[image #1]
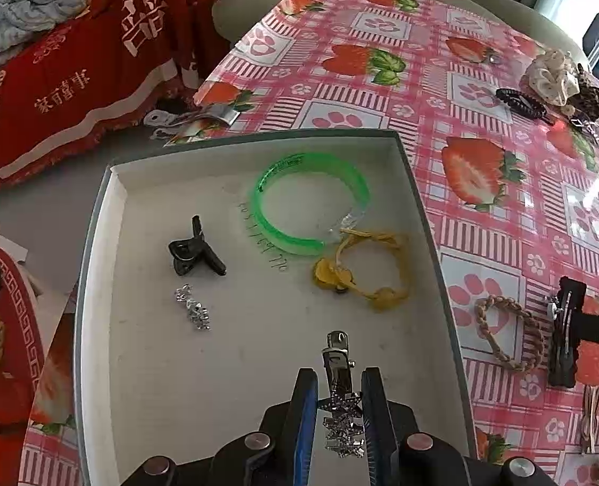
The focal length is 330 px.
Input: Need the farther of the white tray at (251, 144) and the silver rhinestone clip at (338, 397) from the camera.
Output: The white tray
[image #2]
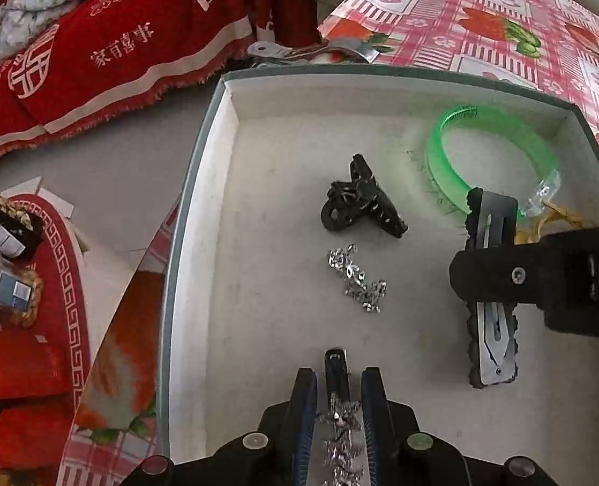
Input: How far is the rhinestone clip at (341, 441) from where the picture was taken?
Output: 4.3 inches
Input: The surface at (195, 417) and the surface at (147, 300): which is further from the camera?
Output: The surface at (147, 300)
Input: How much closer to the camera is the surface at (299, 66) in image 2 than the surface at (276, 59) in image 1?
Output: 6.6 inches
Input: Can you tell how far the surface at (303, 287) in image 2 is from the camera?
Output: 5.5 inches
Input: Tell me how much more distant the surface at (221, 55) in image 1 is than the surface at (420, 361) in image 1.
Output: 23.3 inches
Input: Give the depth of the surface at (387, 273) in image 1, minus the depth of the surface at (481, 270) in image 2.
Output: 4.0 inches
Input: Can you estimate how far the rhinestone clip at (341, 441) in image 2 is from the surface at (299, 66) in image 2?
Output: 6.9 inches
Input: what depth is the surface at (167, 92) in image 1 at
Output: 33.0 inches
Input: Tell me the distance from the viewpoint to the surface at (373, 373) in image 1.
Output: 4.1 inches
